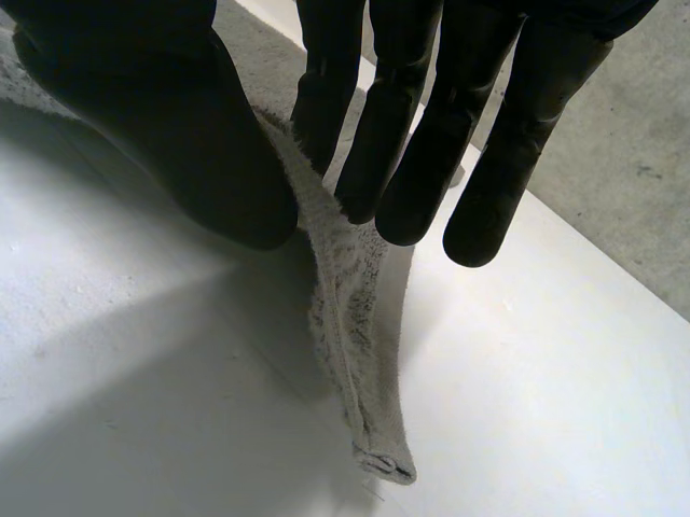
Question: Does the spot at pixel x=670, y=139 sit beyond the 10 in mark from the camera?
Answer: Yep

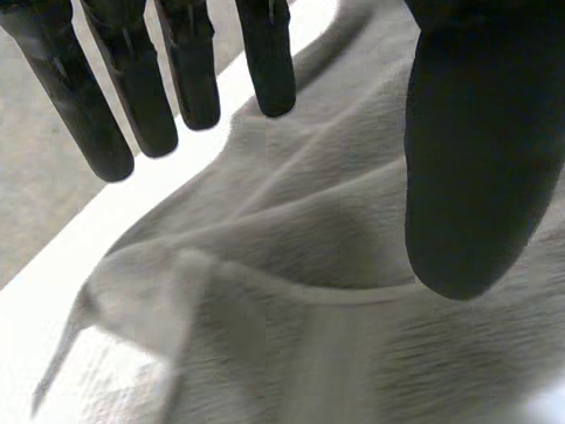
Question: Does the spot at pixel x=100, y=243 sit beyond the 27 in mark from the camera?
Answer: Nope

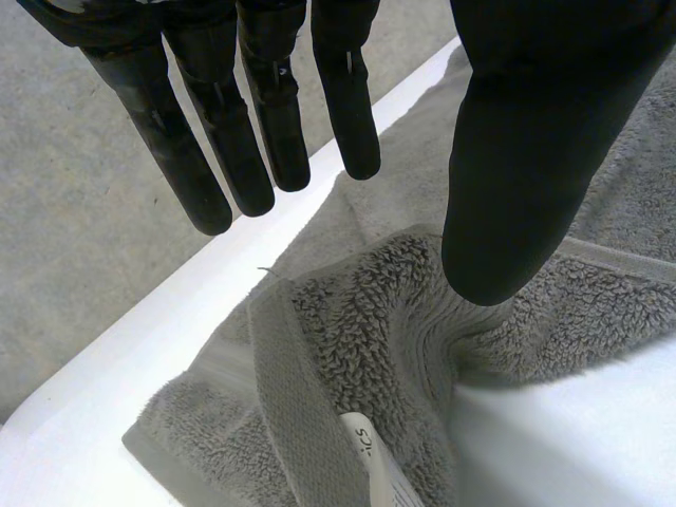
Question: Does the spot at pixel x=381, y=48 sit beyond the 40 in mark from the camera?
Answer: Nope

